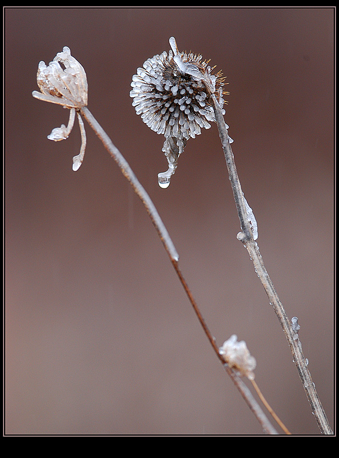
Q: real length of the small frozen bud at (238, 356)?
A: I'd put the small frozen bud at (238, 356) at 0.4 inches.
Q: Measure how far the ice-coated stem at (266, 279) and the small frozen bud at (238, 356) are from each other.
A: Straight line: 1.5 inches.
